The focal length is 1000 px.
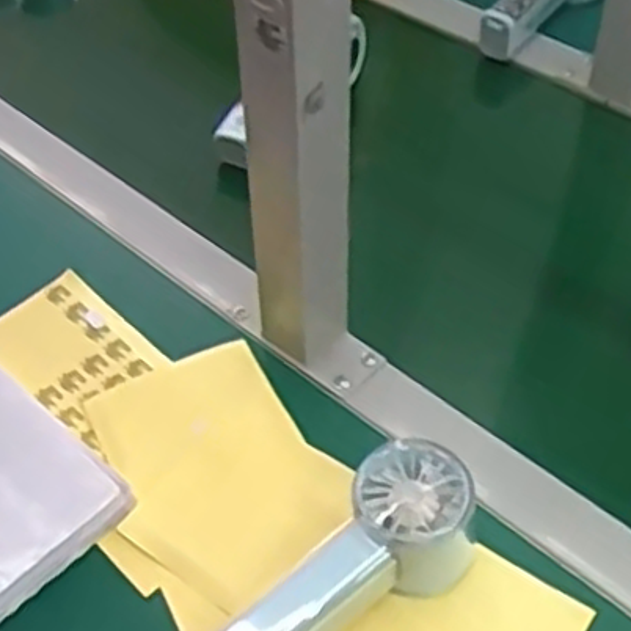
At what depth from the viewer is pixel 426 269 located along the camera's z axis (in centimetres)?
152.8

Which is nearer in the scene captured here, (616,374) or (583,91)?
(583,91)

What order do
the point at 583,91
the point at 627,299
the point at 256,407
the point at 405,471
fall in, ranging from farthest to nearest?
the point at 627,299, the point at 583,91, the point at 256,407, the point at 405,471

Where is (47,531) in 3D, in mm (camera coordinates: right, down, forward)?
(-141, 114, 517)

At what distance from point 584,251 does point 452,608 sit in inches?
20.11

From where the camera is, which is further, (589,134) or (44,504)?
(589,134)

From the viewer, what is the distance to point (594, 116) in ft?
2.68

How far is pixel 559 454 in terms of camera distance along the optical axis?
3.427ft

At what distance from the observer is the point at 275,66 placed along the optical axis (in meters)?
0.45

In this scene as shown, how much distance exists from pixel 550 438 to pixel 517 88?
0.38 metres

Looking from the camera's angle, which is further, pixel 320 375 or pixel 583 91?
pixel 583 91

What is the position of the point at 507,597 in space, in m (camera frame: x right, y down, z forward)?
(0.093, 0.137, 0.491)

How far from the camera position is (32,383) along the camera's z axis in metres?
0.59

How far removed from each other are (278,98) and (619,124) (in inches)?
17.22

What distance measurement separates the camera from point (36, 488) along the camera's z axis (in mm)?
526

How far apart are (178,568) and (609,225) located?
537mm

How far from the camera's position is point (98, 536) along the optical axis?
0.51m

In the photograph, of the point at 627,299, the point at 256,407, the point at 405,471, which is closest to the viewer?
the point at 405,471

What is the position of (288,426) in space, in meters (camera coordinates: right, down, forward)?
(-0.016, 0.062, 0.556)

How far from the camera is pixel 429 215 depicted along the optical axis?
149.4cm

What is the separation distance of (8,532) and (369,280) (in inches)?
43.46

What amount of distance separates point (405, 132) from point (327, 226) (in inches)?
35.70

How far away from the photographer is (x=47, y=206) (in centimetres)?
95.4
